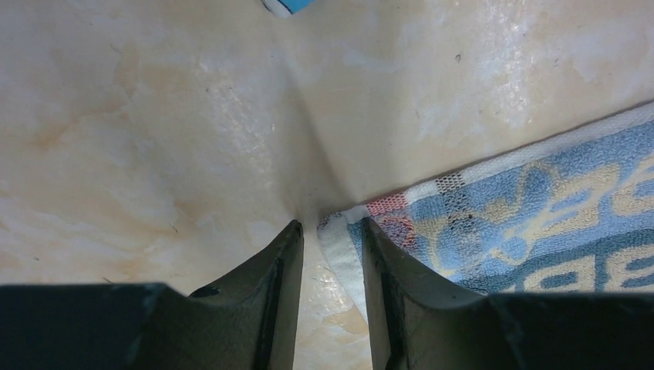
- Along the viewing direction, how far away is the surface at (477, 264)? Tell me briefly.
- 164 millimeters from the camera.
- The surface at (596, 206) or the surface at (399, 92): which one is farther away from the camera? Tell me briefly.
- The surface at (596, 206) lies farther out.
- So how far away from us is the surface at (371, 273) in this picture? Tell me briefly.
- 109 millimeters.
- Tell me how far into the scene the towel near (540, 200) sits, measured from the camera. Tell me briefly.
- Approximately 142 millimeters.
